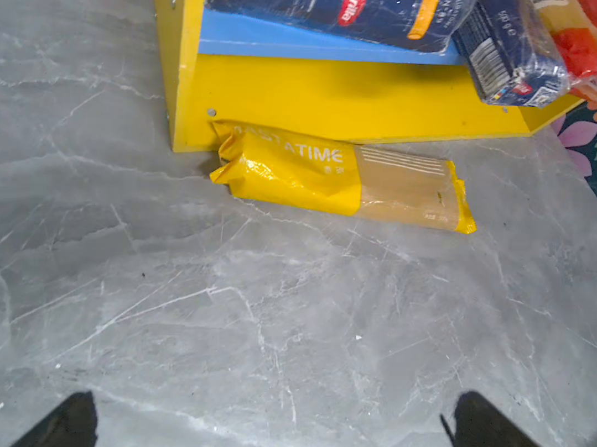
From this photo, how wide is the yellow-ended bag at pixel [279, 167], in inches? 3.0 inches
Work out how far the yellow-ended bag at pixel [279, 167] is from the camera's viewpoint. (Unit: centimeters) 34.9 centimeters
